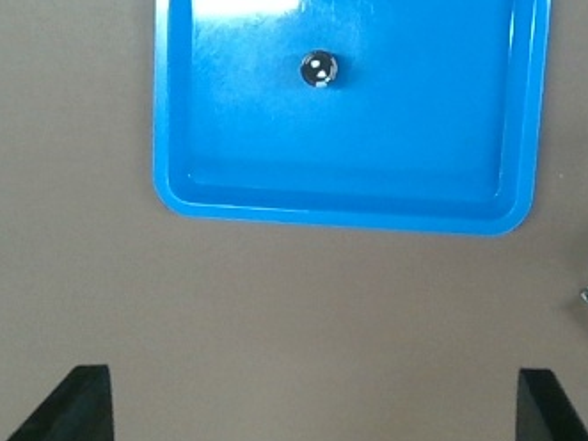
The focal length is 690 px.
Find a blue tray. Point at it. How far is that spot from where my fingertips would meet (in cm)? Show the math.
Where the fingertips would meet: at (314, 407), depth ≈ 16.4 cm
Blue tray: at (352, 208), depth ≈ 61.1 cm
Forward = object depth − fingertip depth = 61.1 − 16.4 = 44.7 cm
Right of the fingertips ≈ 0.6 cm
Down from the fingertips ≈ -0.7 cm
Straight-line distance = √(forward² + right² + down²) = √(44.7² + 0.6² + (-0.7)²) = 44.7 cm
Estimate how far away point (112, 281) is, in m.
0.649
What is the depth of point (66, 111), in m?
0.628
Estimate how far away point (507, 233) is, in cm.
63.3
